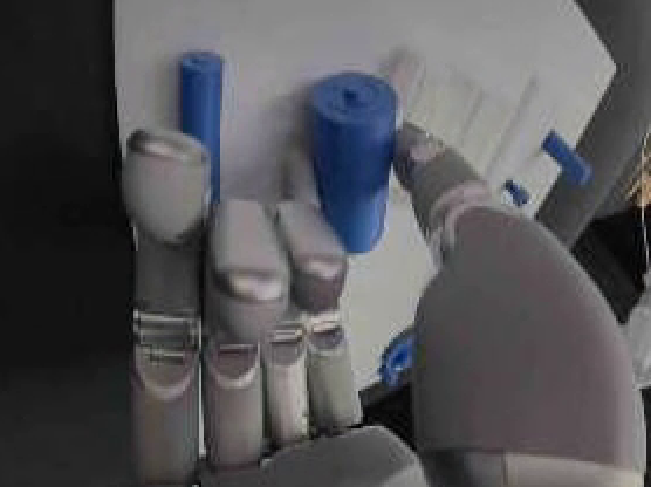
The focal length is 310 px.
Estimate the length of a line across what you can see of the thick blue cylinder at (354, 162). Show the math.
Real size ≈ 2.9 cm
Endpoints: (314, 162), (389, 162)
Apparent size = 389 − 314 = 75 px
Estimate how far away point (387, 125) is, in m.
0.110
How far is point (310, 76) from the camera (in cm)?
11.6
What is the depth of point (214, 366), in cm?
7.9
